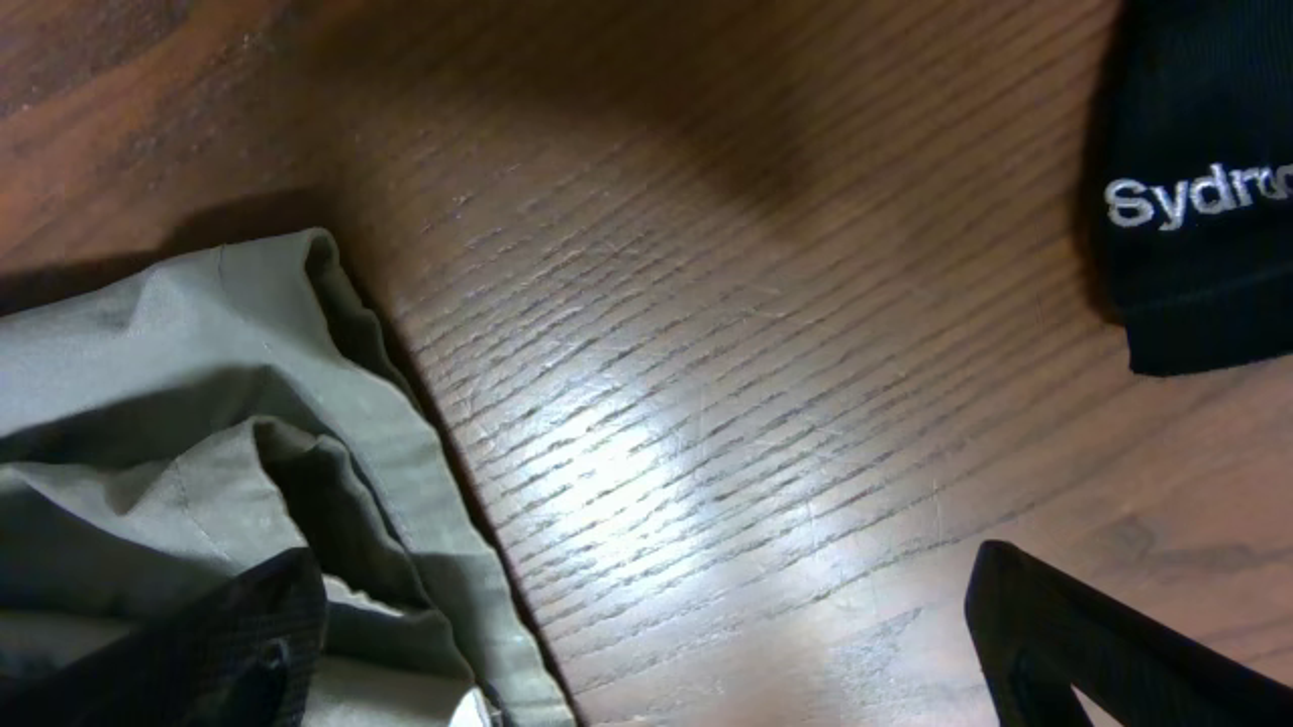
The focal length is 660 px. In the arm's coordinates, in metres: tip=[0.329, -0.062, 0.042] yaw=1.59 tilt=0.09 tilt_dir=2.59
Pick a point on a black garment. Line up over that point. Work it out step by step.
Black garment: at (1197, 180)
Spot straight below the gripper: (629, 435)
Error right in the image ≈ 0.103 m
Error up in the image ≈ 0.056 m
Image right, in the arm's axes = (cos(yaw), sin(yaw)) = (cos(1.59), sin(1.59)) = (-0.019, 1.000)
Image up, in the arm's axes = (-sin(yaw), cos(yaw)) = (-1.000, -0.019)
Move = error right · image right + error up · image up = 0.103 · (-0.019, 1.000) + 0.056 · (-1.000, -0.019) = (-0.058, 0.102) m
Target = tip + move = (0.329, -0.062) + (-0.058, 0.102) = (0.271, 0.040) m
Length of the move = √((-0.058)² + 0.102²) = 0.117 m
Lined up before moving (within 0.02 m)? 0.117 ≥ 0.02, so no
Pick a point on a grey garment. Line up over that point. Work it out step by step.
Grey garment: at (217, 437)
Spot straight below the gripper: (629, 435)
Error right in the image ≈ -0.089 m
Error up in the image ≈ 0.002 m
Image right, in the arm's axes = (cos(yaw), sin(yaw)) = (cos(1.59), sin(1.59)) = (-0.019, 1.000)
Image up, in the arm's axes = (-sin(yaw), cos(yaw)) = (-1.000, -0.019)
Move = error right · image right + error up · image up = -0.089 · (-0.019, 1.000) + 0.002 · (-1.000, -0.019) = (0.000, -0.089) m
Target = tip + move = (0.329, -0.062) + (0.000, -0.089) = (0.329, -0.151) m
Length of the move = √(0.000² + (-0.089)²) = 0.089 m
Lined up before moving (within 0.02 m)? 0.089 ≥ 0.02, so no
